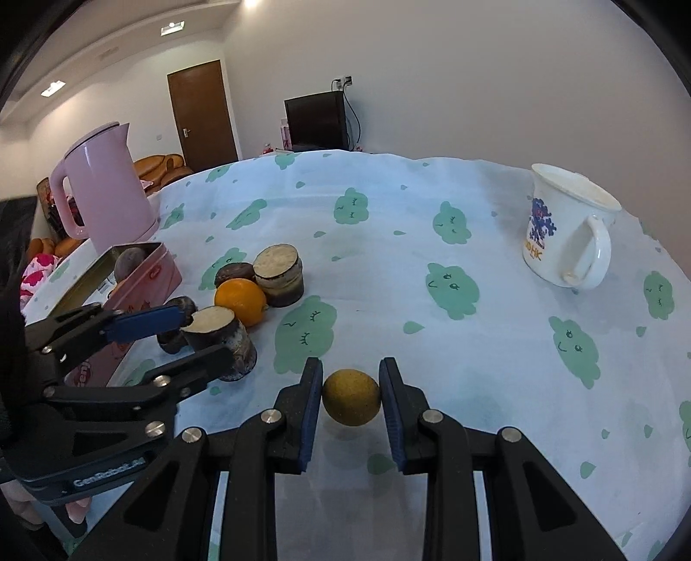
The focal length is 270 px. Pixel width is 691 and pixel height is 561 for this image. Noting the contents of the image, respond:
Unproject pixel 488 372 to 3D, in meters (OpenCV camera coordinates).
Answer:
(0.087, 0.047, 0.145)

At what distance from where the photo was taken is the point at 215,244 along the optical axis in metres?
0.293

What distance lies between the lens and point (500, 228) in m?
0.265

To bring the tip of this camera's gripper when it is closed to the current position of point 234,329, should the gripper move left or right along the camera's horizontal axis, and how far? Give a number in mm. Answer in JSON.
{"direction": "left", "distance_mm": 70}

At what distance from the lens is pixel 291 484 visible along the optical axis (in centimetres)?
10.7

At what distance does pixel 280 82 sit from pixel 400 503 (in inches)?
112.52

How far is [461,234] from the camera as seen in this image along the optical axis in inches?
10.50

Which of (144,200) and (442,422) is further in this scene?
(144,200)

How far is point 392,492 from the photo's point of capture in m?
0.101

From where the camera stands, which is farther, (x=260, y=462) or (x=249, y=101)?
(x=249, y=101)

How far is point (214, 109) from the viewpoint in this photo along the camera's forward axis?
2.953 meters

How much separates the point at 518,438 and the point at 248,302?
0.172 metres

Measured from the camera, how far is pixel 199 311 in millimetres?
157

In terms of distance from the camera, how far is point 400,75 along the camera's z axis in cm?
105.1

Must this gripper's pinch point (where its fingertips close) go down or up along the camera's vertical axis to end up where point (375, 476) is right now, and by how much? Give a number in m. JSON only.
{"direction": "down", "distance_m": 0.051}

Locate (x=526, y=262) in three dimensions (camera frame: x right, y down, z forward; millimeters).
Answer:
(179, -36, 224)

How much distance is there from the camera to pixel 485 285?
20.3cm

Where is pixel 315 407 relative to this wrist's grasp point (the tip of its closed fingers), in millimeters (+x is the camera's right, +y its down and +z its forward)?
(-14, 6, -34)

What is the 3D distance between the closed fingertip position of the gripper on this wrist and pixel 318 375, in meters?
0.024

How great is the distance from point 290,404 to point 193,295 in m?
0.194

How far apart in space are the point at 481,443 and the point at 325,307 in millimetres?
152

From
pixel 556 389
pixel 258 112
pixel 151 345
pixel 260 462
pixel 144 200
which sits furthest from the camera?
pixel 258 112

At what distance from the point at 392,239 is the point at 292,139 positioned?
2.198 metres

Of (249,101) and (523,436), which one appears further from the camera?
(249,101)

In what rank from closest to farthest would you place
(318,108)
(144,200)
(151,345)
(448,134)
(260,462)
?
(260,462) → (151,345) → (144,200) → (448,134) → (318,108)

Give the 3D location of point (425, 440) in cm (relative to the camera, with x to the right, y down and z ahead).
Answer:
(2.3, 4.4, 7.0)

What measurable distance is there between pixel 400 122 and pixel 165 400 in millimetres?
1608
